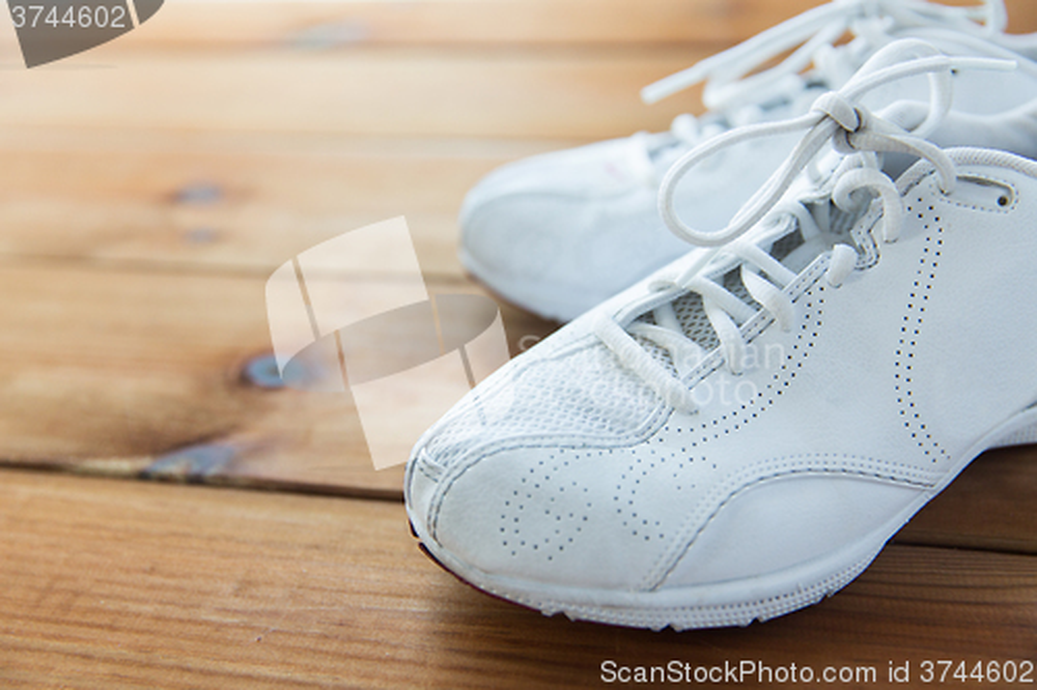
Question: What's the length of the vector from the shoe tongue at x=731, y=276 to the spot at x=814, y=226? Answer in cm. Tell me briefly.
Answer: Close to 2.7 centimeters.

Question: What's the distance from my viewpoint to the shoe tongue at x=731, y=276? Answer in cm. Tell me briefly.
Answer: 38.1 centimeters.

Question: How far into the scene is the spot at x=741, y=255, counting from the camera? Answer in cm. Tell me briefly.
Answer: About 36.4 centimeters.

